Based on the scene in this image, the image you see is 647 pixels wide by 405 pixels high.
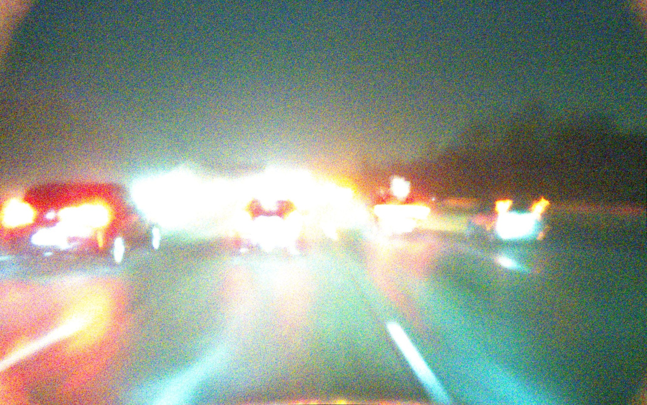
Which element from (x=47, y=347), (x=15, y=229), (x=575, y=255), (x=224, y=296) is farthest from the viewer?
(x=575, y=255)

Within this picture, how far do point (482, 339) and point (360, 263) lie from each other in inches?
230

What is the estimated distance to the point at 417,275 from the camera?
32.6 ft

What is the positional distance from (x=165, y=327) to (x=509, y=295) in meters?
5.03

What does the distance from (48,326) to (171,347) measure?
1625mm

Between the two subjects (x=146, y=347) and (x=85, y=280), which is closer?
(x=146, y=347)

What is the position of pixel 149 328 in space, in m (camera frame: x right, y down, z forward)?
(-1.94, 1.34, 5.89)

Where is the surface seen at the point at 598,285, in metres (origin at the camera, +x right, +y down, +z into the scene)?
(4.49, 1.36, 9.07)

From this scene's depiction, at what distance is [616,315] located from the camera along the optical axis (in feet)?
22.4

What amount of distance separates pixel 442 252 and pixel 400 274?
3716 millimetres

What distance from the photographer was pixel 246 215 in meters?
11.3

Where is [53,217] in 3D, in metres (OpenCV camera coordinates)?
(-4.29, 0.27, 8.50)

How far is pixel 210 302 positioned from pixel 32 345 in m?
2.34

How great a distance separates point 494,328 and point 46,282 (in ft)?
21.6

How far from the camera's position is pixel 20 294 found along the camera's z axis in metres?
7.78

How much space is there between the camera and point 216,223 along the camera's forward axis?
37.2ft

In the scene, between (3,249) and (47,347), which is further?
(3,249)

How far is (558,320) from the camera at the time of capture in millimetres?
6557

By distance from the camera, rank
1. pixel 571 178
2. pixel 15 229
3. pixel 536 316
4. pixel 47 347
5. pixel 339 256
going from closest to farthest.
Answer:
pixel 47 347
pixel 536 316
pixel 15 229
pixel 339 256
pixel 571 178

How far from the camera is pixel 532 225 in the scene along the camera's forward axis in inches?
636

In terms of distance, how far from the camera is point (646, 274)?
10.6 metres

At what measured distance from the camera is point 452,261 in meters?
12.0

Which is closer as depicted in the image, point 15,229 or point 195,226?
point 15,229
